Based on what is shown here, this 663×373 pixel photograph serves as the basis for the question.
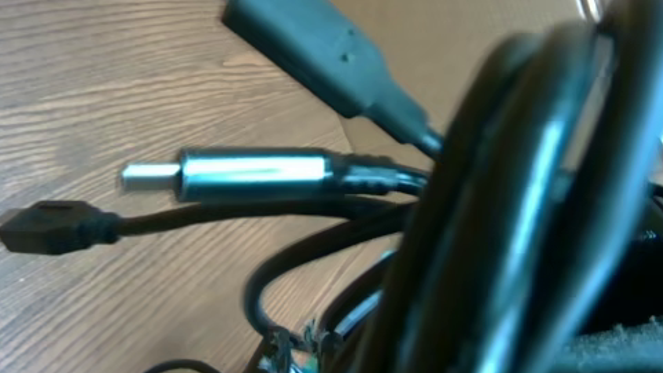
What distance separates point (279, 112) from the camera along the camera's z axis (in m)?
0.711

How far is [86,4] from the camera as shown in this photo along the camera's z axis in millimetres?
470

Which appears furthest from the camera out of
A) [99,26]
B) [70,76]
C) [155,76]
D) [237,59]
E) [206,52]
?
[237,59]

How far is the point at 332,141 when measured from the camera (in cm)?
82.8

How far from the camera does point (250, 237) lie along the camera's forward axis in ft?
1.925

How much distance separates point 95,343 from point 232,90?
1.232 ft

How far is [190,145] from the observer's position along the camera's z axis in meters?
0.543

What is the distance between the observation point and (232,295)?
538 millimetres

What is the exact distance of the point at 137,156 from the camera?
18.70 inches

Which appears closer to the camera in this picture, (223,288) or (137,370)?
(137,370)

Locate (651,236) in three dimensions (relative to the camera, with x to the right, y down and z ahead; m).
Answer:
(0.105, 0.016, 0.151)

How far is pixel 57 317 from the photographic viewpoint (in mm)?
370

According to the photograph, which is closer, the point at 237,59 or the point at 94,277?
the point at 94,277

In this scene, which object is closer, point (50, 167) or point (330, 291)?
point (50, 167)

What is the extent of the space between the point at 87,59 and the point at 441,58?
0.527 m

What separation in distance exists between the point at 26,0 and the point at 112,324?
12.65 inches

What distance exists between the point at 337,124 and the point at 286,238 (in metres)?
0.296

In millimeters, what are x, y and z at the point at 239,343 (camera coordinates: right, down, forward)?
(-111, 188, 527)

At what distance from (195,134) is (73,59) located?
0.514ft

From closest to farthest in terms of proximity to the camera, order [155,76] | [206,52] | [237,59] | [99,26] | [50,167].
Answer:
[50,167], [99,26], [155,76], [206,52], [237,59]

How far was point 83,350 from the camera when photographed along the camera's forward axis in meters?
0.381

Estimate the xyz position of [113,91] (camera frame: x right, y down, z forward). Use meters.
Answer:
(-0.234, -0.102, 0.472)

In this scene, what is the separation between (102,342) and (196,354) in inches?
4.23
